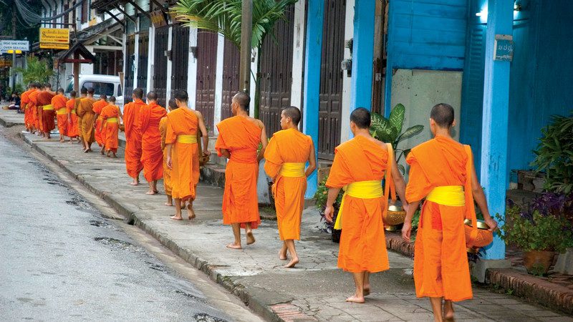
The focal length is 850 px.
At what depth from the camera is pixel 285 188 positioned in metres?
8.80

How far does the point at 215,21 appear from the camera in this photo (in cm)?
1356

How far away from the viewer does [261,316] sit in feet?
23.2

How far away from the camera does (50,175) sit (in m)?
16.3

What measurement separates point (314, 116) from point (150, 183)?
3746 mm

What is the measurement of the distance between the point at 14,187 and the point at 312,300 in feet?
25.5

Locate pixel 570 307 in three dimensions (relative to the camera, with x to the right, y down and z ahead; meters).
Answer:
(2.24, 1.15, 6.74)

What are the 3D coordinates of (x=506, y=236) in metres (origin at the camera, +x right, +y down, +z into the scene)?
(2.00, 0.69, 7.77)

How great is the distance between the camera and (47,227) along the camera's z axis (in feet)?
32.2

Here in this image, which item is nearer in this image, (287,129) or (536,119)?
(287,129)

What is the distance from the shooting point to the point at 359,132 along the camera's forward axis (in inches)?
287

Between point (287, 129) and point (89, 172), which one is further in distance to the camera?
point (89, 172)

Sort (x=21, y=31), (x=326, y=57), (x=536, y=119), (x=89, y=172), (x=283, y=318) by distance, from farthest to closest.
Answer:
(x=21, y=31), (x=89, y=172), (x=326, y=57), (x=536, y=119), (x=283, y=318)

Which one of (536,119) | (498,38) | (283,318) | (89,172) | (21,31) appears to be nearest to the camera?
(283,318)

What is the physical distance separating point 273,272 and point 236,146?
1895mm

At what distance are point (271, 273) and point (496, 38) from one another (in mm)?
3079

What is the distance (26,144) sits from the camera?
85.3 ft

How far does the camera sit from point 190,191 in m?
11.7

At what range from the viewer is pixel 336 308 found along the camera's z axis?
22.7ft

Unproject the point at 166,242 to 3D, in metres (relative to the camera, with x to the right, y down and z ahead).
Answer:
(-1.45, 0.98, 10.34)

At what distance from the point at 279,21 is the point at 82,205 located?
6399 millimetres

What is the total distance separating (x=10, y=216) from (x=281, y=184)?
144 inches

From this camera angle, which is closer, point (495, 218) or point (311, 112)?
point (495, 218)
